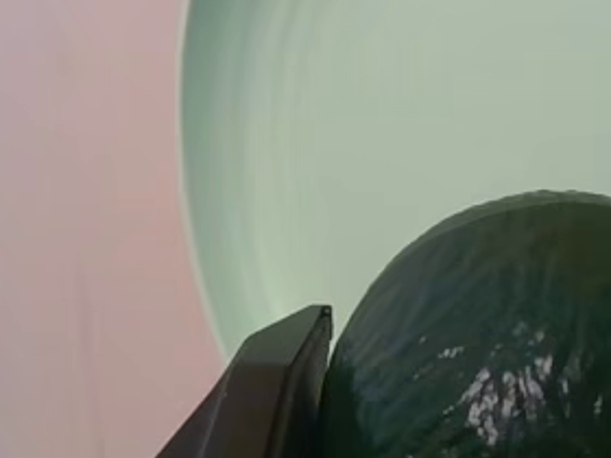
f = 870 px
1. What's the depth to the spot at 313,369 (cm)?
10.7
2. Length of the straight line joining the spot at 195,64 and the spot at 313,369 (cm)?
13.5
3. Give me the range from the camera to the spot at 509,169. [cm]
17.2
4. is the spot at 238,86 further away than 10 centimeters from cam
yes
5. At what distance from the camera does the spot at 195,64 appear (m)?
0.225
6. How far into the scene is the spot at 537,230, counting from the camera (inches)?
3.6
